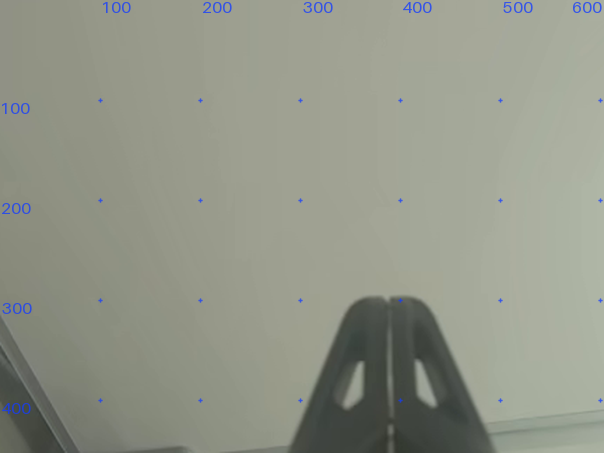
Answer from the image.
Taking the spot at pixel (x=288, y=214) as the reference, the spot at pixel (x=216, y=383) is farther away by 164 millimeters.
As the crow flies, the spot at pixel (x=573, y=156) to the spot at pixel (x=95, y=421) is 726 millimeters.
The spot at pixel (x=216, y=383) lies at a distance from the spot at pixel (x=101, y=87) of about 418 millimeters.
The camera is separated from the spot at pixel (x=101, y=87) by 688 millimeters.
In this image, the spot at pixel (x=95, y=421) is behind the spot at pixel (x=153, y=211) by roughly 215 millimeters.
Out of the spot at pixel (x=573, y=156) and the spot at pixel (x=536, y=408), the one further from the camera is the spot at pixel (x=536, y=408).
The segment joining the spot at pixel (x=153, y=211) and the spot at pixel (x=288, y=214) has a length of 147 millimeters.
